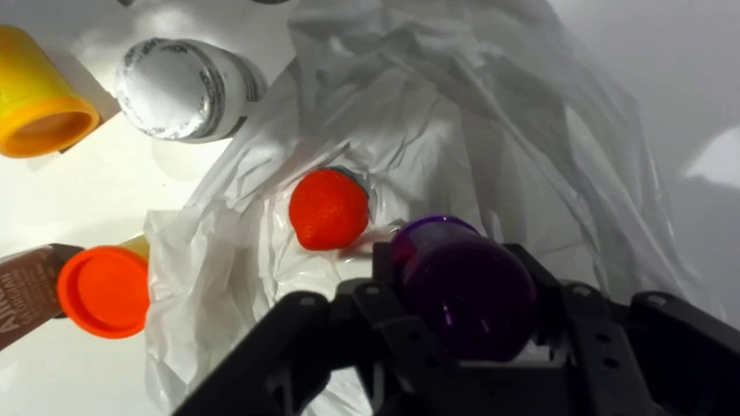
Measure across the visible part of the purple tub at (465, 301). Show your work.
Physical span ≈ 5.9 cm
Edges: (405, 226), (524, 346)
Span in pixels = √((524 - 405)² + (346 - 226)²) = 169 px
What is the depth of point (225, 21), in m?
0.238
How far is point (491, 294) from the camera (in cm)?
12.9
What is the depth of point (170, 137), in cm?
17.3
